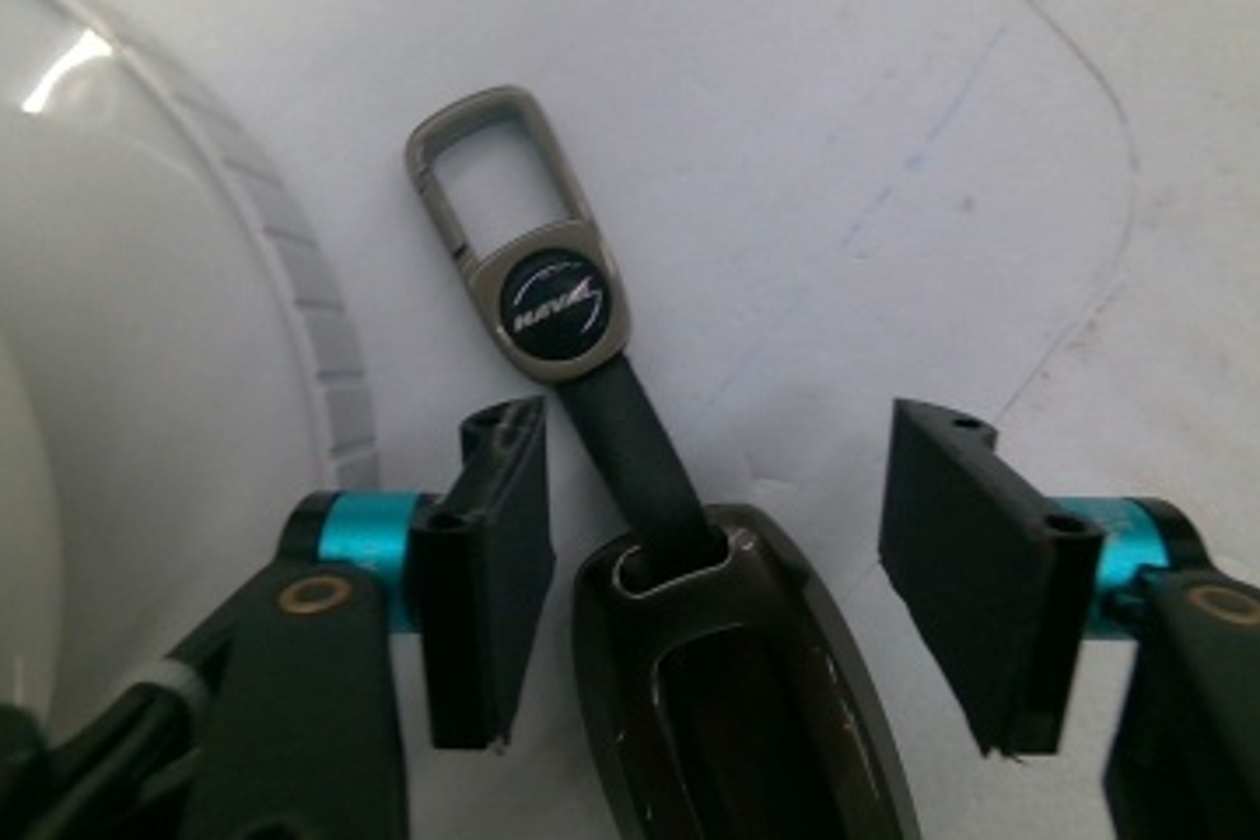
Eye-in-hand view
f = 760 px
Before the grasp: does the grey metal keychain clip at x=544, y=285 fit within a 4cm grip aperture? yep
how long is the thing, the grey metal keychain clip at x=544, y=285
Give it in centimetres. It's about 4.2cm long.
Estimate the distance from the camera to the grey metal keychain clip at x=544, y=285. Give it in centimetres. 10.5cm.
